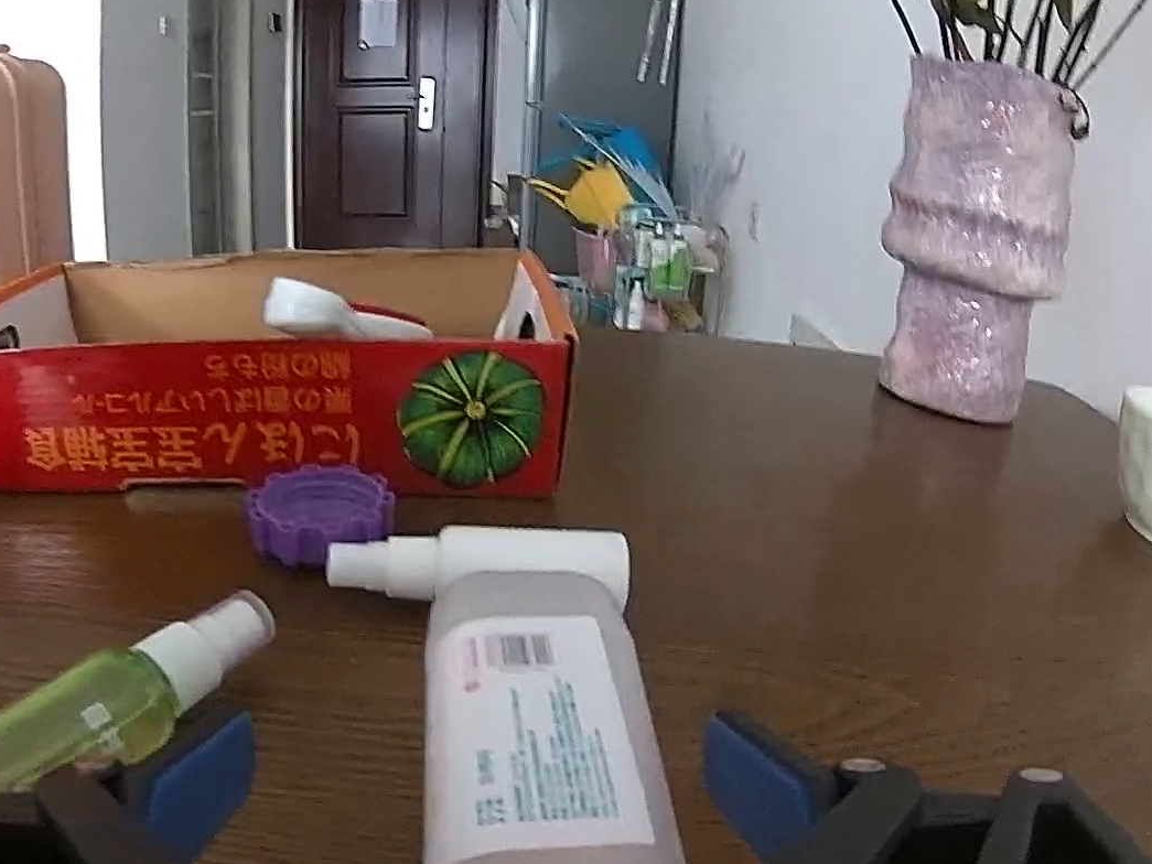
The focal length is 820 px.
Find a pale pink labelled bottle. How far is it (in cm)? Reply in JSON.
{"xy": [545, 756], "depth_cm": 12.6}
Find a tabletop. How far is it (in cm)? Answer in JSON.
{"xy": [923, 612], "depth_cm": 27.9}
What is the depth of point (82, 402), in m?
0.315
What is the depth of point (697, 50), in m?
2.282
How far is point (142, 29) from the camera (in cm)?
247.6
